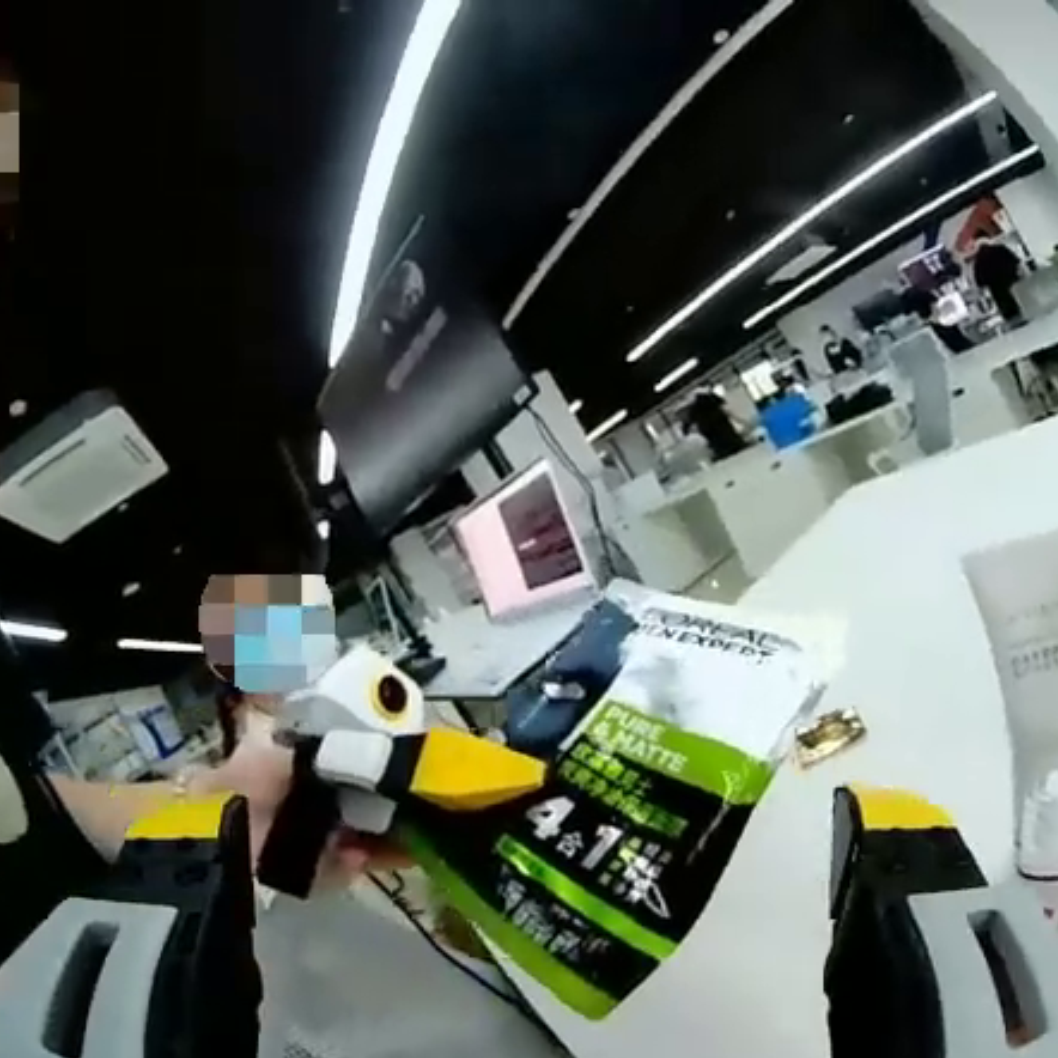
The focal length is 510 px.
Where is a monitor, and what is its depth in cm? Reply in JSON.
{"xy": [523, 549], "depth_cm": 90.7}
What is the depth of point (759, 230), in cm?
360.9
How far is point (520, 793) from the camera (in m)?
0.168
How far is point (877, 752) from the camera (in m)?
0.311
